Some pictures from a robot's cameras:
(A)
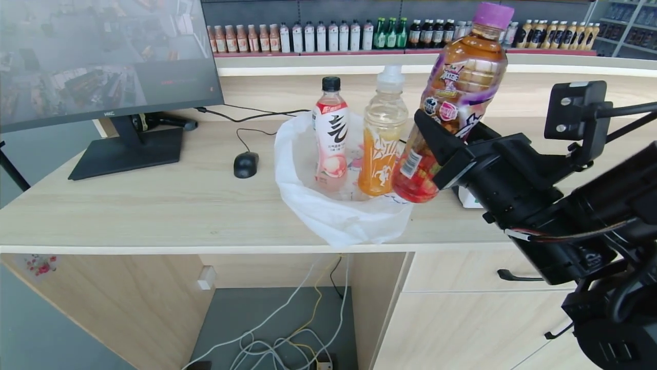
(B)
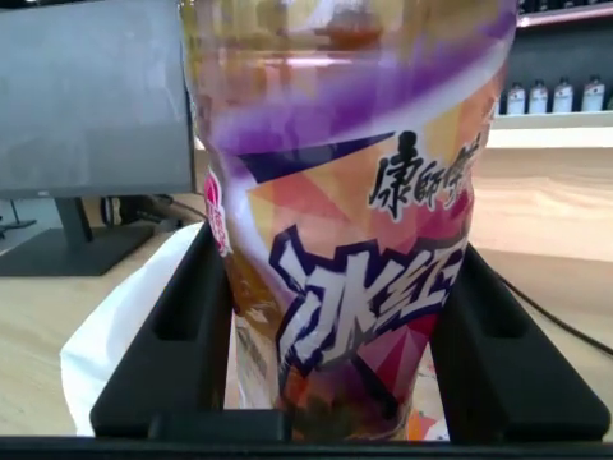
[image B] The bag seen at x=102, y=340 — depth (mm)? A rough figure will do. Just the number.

265

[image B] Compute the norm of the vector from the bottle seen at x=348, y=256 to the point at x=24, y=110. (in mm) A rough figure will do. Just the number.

737

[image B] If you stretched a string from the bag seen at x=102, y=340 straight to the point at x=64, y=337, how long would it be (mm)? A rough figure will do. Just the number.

247

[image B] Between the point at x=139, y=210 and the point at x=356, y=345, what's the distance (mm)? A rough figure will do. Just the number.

795

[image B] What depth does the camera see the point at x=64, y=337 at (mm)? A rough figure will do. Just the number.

461

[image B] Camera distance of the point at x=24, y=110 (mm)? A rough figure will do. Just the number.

634

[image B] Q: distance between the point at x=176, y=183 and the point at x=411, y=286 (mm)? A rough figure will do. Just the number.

575

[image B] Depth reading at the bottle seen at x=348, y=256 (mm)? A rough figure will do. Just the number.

77

